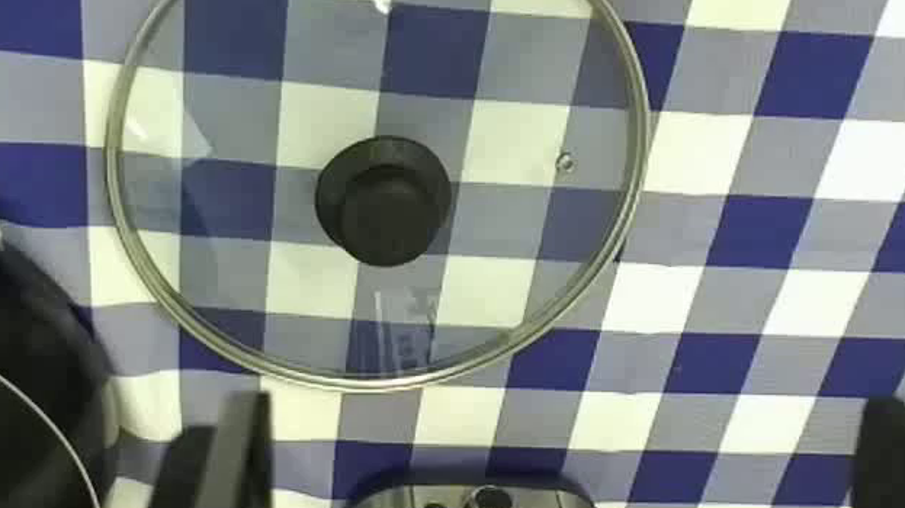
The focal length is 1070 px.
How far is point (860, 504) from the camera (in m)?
0.16
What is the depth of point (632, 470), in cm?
60.9
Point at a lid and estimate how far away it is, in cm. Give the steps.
Position in the image: (379, 118)
Edges: (106, 142), (647, 142)
Span in pixels = 647 − 106 = 541 px
True span ≈ 24.7 cm
Depth = focal length × true span ÷ span in pixels = 1070 × 24.7 ÷ 541 = 48.9 cm
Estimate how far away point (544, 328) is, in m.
0.54
